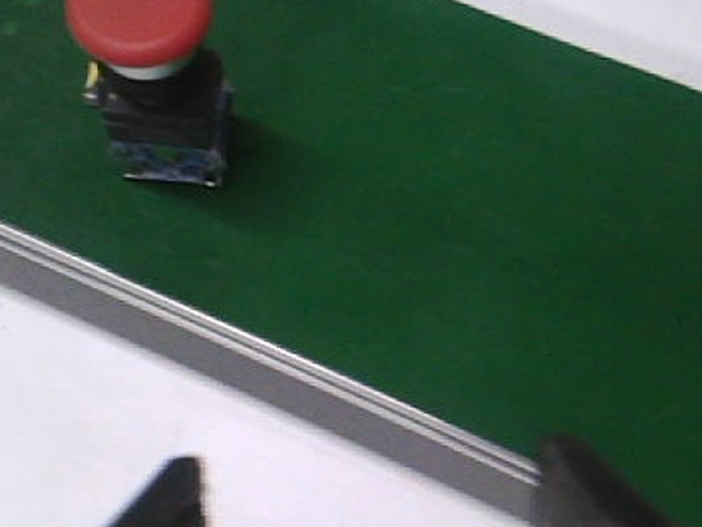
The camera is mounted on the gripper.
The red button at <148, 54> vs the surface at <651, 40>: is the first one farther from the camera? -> No.
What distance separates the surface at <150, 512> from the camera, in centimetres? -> 9.5 cm.
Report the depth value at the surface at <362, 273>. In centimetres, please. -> 30.7 cm.
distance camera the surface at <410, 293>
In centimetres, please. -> 30.5 cm.
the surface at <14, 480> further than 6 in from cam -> Yes.
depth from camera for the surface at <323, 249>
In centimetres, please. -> 31.0 cm.
